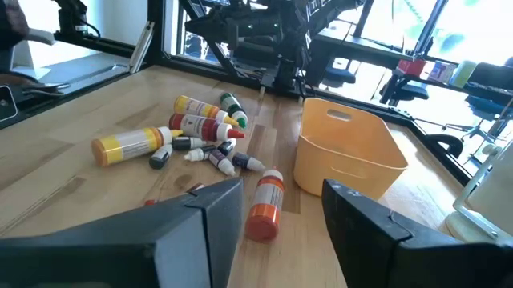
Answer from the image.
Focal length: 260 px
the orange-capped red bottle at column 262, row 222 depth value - 25.7 cm
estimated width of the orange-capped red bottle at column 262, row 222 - 3.0 cm
